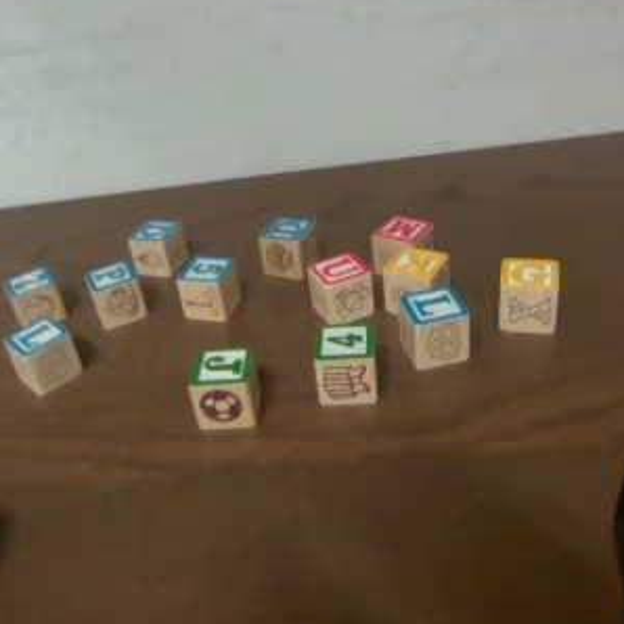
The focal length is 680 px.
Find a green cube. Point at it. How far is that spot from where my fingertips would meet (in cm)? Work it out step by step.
Where the fingertips would meet: pixel (257, 529), depth ~ 9.5 cm
Green cube: pixel (220, 386), depth ~ 33.5 cm
Ahead = object depth - fingertip depth = 33.5 - 9.5 = 24.0 cm
Right of the fingertips ~ -1.9 cm
Down from the fingertips ~ 1.8 cm
Straight-line distance = sqrt(ahead**2 + right**2 + down**2) = sqrt(24.0**2 + (-1.9)**2 + 1.8**2) = 24.1 cm
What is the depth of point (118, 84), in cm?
58.7
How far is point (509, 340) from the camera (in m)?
0.38
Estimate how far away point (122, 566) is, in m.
0.29
